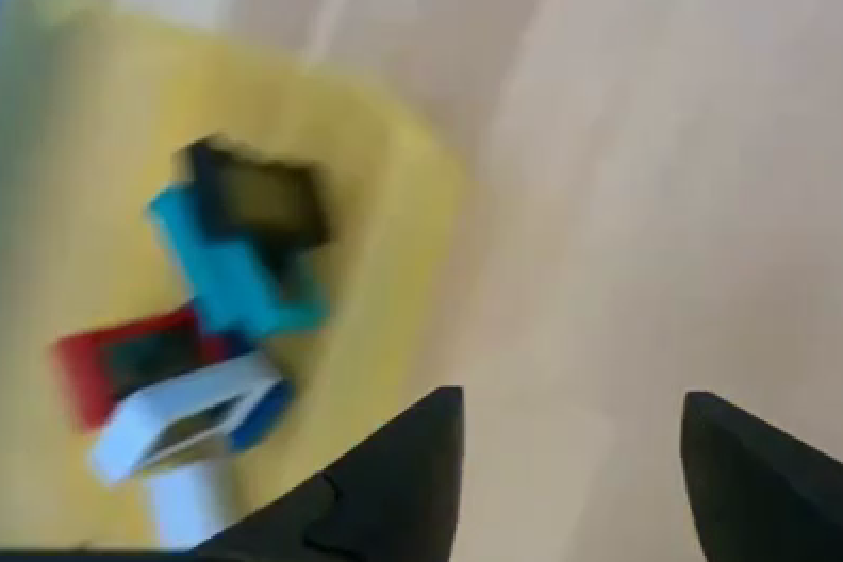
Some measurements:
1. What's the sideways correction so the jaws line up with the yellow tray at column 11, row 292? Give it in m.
0.233 metres to the left.
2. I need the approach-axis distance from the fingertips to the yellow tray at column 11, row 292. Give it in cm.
About 19.2 centimetres.
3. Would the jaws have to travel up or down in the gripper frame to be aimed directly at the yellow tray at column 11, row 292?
Down.
